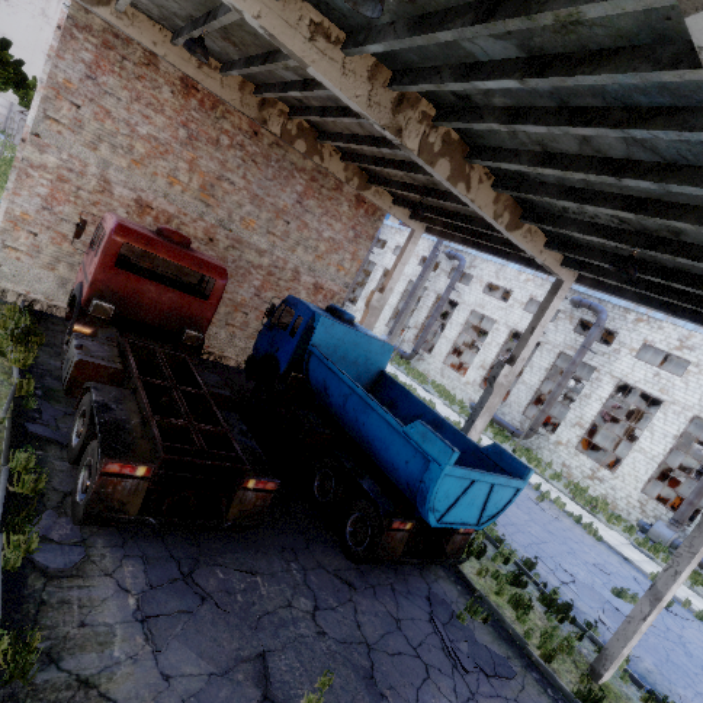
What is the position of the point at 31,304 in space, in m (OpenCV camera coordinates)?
(-9.12, -1.28, 13.77)

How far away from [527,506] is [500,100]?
16.1 m

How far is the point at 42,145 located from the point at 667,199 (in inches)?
557

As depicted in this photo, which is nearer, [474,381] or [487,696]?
[487,696]

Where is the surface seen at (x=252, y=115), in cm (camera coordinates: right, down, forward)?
(-281, -667, 1402)

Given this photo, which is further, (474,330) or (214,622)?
(474,330)

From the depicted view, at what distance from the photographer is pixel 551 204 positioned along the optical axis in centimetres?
993

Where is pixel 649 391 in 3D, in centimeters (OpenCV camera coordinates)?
(1754, 242, 2654)

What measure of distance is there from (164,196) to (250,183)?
8.68 feet

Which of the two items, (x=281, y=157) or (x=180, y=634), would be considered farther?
(x=281, y=157)

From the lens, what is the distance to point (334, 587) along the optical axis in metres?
8.21

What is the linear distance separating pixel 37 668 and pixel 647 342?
31.4 meters

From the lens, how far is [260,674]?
5.86m

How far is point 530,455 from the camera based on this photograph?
28175 mm

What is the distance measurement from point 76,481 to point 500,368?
10416 millimetres

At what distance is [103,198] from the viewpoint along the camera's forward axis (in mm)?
13688

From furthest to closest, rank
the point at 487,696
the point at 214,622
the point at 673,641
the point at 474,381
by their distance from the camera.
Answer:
the point at 474,381 → the point at 673,641 → the point at 487,696 → the point at 214,622

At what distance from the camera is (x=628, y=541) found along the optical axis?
68.4ft

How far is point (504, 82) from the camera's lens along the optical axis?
617cm

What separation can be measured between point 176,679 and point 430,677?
162 inches

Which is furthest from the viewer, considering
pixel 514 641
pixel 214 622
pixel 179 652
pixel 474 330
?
pixel 474 330

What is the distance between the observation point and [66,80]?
12.4 metres

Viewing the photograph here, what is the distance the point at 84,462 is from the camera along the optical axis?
719 centimetres
